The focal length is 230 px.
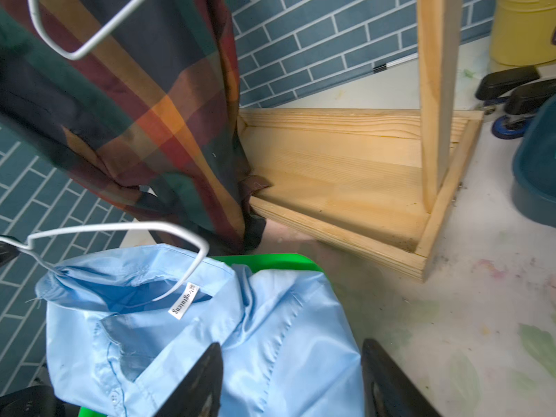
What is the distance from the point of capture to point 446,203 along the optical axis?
10.98 inches

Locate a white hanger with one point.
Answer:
[112, 226]

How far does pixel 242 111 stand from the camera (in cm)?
68.6

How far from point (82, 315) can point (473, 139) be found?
502 mm

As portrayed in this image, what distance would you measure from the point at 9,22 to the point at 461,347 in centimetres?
62.4

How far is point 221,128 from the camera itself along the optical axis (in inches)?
15.91

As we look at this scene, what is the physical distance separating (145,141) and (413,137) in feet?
1.505

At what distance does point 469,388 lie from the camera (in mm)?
235

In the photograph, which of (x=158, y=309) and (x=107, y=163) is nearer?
(x=158, y=309)

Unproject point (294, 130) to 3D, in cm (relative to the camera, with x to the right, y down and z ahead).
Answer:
(4.1, -17.7, 57.9)

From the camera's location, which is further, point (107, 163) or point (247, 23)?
point (247, 23)

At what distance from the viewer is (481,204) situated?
309mm

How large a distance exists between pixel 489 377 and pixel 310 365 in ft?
0.671

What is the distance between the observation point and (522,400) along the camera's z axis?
21.4 cm

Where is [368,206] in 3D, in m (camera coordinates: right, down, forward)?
(0.151, -0.002, 0.386)

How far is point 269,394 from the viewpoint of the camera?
19.2cm

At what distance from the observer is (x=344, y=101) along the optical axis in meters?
0.558

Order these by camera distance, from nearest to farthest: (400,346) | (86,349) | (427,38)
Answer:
(427,38) < (86,349) < (400,346)
